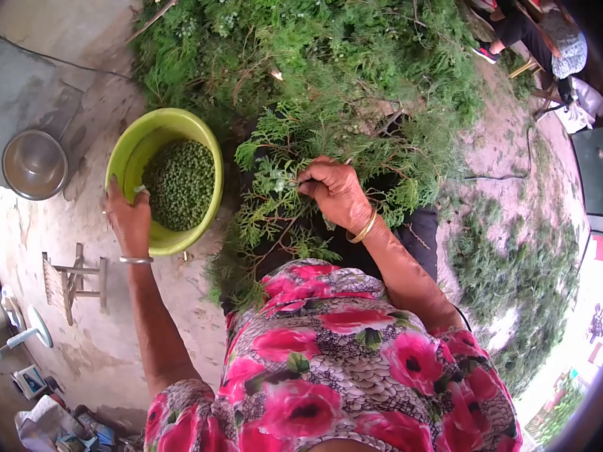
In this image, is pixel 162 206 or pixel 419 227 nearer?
pixel 419 227

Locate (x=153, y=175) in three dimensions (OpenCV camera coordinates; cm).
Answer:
(-54.9, -18.6, 72.5)

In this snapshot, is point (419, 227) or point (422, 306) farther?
point (419, 227)

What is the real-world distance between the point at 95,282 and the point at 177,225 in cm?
63.7

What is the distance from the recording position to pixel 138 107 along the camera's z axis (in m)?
0.721

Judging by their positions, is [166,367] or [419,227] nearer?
[166,367]

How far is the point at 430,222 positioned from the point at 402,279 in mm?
126

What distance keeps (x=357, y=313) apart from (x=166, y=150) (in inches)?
32.10

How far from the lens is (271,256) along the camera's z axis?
349 mm

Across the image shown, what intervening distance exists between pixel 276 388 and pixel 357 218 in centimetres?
21.8

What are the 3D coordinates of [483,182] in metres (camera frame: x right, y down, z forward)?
(0.804, -0.177, 0.767)

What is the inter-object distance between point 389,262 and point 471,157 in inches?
32.37

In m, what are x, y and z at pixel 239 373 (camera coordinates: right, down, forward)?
(-0.059, 0.151, 0.196)

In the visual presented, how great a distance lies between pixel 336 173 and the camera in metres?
0.287

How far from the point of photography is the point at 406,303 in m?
0.291

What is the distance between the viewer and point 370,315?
0.779 feet

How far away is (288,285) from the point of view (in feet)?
0.987

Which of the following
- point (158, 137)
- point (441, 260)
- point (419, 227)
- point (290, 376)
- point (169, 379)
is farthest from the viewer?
point (441, 260)

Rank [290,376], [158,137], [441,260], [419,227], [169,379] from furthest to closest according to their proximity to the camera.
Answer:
[441,260]
[158,137]
[419,227]
[169,379]
[290,376]

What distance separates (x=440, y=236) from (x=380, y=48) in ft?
2.463

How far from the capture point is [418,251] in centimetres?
34.7

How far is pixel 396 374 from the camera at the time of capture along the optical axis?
160mm

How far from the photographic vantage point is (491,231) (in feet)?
2.581
